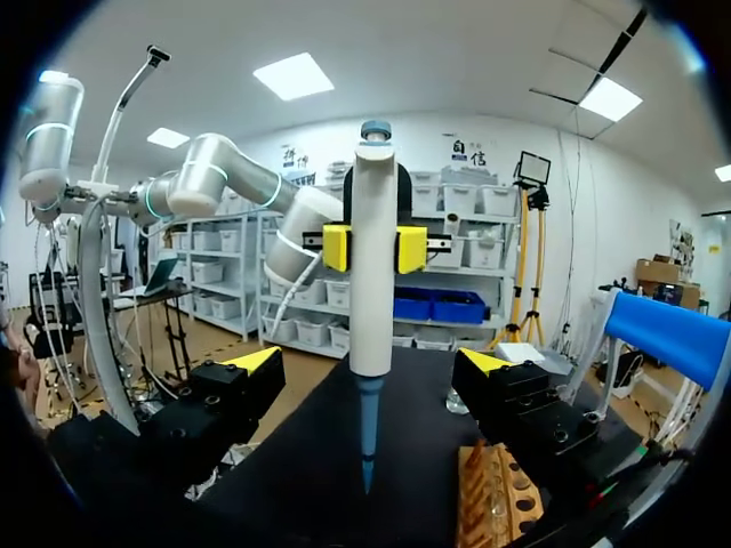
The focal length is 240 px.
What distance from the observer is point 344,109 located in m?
2.316

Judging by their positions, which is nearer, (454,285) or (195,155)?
(195,155)

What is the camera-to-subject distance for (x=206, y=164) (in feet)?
1.304

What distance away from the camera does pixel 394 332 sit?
84.23 inches

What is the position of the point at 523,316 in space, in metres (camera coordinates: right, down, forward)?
(1.527, 0.503, 2.014)

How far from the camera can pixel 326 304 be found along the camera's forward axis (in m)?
2.117

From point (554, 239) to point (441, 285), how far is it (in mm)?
1340

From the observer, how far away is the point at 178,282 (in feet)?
4.036

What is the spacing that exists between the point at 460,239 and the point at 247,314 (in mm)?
2366

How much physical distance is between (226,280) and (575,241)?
438.4cm

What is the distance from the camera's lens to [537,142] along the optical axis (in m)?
1.919

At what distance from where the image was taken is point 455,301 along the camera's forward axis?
6.623 ft

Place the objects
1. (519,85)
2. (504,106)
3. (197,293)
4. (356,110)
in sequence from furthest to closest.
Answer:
(197,293), (356,110), (504,106), (519,85)

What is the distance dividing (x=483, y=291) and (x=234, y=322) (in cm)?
278.6

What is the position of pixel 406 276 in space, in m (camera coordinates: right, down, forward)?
(0.361, 0.106, 2.420)

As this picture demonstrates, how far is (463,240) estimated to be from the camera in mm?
1675

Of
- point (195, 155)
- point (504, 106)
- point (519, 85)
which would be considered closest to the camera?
point (195, 155)

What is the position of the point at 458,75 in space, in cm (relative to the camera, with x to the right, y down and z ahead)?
(77.7, -167.7, 152.3)

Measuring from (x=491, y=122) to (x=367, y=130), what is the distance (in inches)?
109.11

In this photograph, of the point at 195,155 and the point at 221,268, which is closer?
the point at 195,155

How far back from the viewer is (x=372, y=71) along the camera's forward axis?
5.314 ft

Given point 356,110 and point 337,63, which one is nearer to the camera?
point 337,63

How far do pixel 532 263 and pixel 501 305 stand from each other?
534 millimetres
